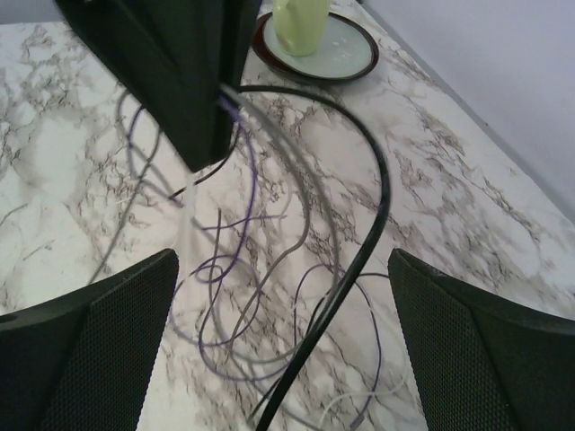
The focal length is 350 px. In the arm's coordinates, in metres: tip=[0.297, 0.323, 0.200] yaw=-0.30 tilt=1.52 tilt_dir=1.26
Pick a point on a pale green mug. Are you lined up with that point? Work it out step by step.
Pale green mug: at (300, 20)
Where the gripper would land if lowered vertically: (256, 368)
Gap right in the picture: about 0.032 m
Gap up in the picture: about 0.419 m
Picture right, in the arm's axes = (cos(yaw), sin(yaw)) = (cos(-0.30), sin(-0.30)) = (0.955, -0.296)
Picture up, in the arm's axes = (-sin(yaw), cos(yaw)) = (0.296, 0.955)
Move = gap right * picture right + gap up * picture up = 0.032 * (0.955, -0.296) + 0.419 * (0.296, 0.955) = (0.155, 0.391) m
Target = tip + move = (0.297, 0.323) + (0.155, 0.391) = (0.452, 0.714) m
Distance to move = sqrt(0.155^2 + 0.391^2) = 0.421 m
Lined up (within 0.02 m)? 0.421 >= 0.02, so no
